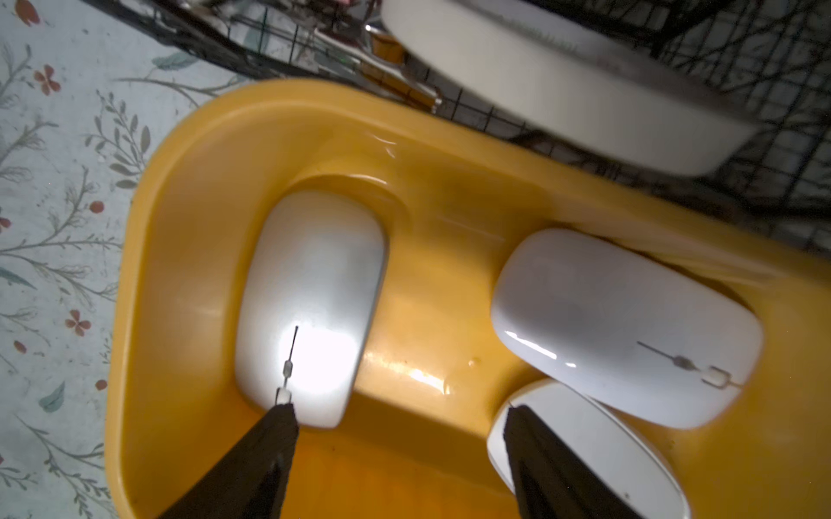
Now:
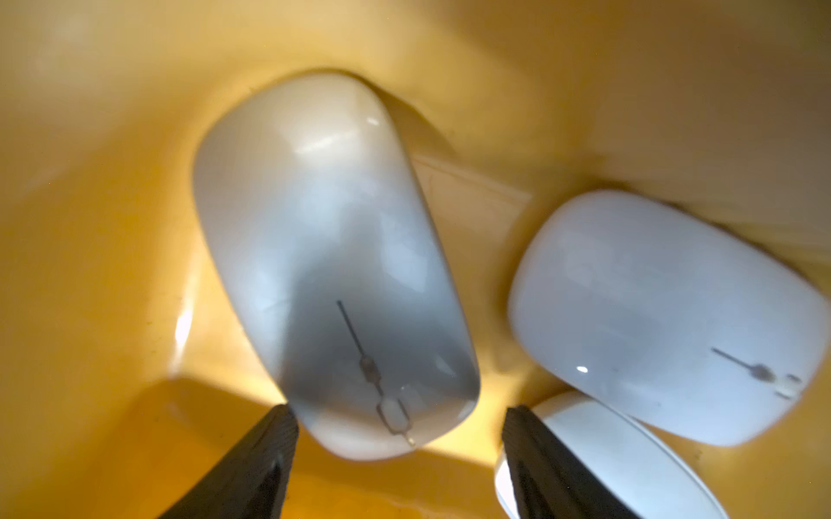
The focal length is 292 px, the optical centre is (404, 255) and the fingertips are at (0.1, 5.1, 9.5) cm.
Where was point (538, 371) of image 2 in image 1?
[520, 361]
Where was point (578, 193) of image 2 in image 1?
[537, 229]
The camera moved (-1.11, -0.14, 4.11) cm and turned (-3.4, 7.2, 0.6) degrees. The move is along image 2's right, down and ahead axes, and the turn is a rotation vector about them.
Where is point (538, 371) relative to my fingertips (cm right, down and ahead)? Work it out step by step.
Same point in image 1: (520, 361)
Lens distortion: small
With the camera's turn undone = (520, 361) rotated by (3.4, -7.2, -0.6) degrees = (479, 337)
Disparity in x = 479 - 538 = -59 px
Pixels from centre = 479 - 404 = 75 px
Depth = (focal length * move right - pixels from centre * move ahead) / disparity = (292 * (-1.11) - 75 * 4.11) / (-59) = (-324.12 - 308.25) / (-59) = -632.37 / (-59) = 10.7 cm
Right of the camera ≈ 4.9 cm
Down from the camera ≈ 4.0 cm
From the fingertips = (right, down, depth) - fingertips = (4.9, 4.0, 10.7) - (0.1, 5.1, 9.5) = (4.8, -1.1, 1.2) cm
Between the fingers? no
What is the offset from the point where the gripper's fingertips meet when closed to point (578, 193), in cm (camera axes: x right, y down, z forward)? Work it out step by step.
Same point in image 1: (537, 229)
Lens distortion: small
With the camera's turn undone = (537, 229) rotated by (3.4, -7.2, -0.6) degrees = (495, 212)
Disparity in x = 495 - 578 = -83 px
Pixels from centre = 495 - 404 = 91 px
Depth = (focal length * move right - pixels from centre * move ahead) / disparity = (292 * (-1.11) - 91 * 4.11) / (-83) = (-324.12 - 374.01) / (-83) = -698.13 / (-83) = 8.4 cm
Right of the camera = (x - centre x) * depth / focal length = (578 - 404) * 8.4 / 292 = 5.0 cm
Down from the camera = (y - centre y) * depth / focal length = (193 - 255) * 8.4 / 292 = -1.8 cm
From the fingertips = (right, down, depth) - fingertips = (5.0, -1.8, 8.4) - (0.1, 5.1, 9.5) = (4.9, -6.9, -1.1) cm
Between the fingers? no
